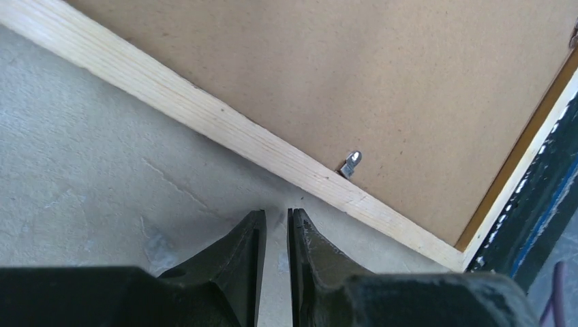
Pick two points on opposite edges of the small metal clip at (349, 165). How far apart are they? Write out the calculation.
Physical size: about 1.5 cm
Endpoints: (343, 176), (358, 151)
Apparent size = sqrt((358 - 343)^2 + (176 - 151)^2) = 29 px
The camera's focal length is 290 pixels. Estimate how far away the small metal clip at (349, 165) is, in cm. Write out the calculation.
Depth = focal length * physical size / apparent size = 290 * 1.5 / 29 = 15.0 cm
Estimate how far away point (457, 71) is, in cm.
17.0
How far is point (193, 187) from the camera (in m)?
0.132
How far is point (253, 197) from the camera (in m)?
0.146
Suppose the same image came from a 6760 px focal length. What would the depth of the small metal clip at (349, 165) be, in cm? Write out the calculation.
Depth = focal length * physical size / apparent size = 6760 * 1.5 / 29 = 349.7 cm
